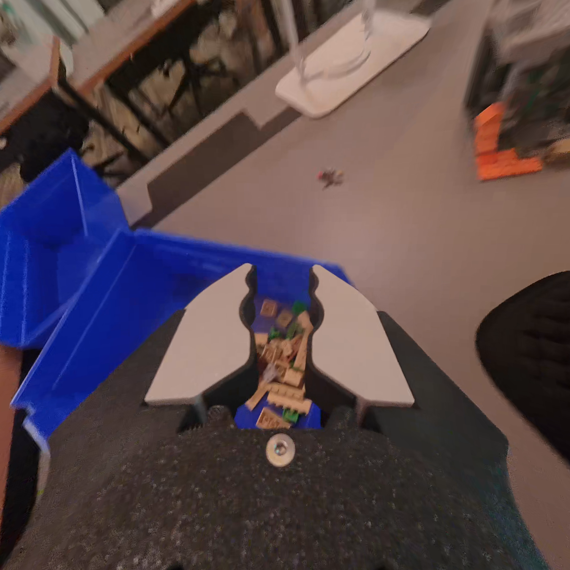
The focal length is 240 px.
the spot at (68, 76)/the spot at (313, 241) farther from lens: the spot at (68, 76)
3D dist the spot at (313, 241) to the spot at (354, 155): 14.3cm
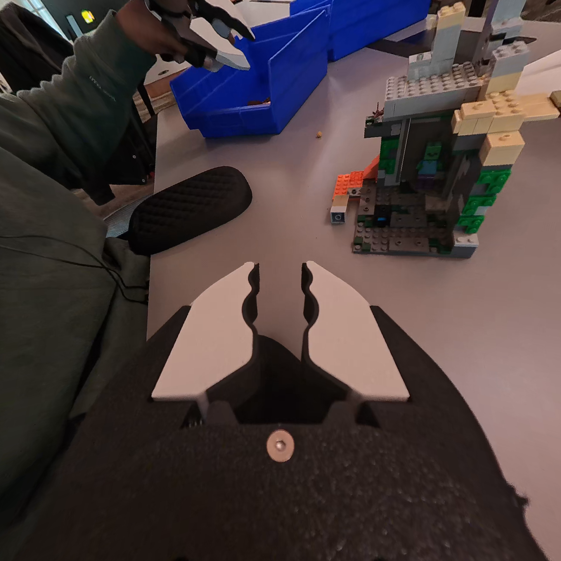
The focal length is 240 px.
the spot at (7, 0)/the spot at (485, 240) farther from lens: the spot at (7, 0)
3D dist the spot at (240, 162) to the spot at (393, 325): 39.9cm
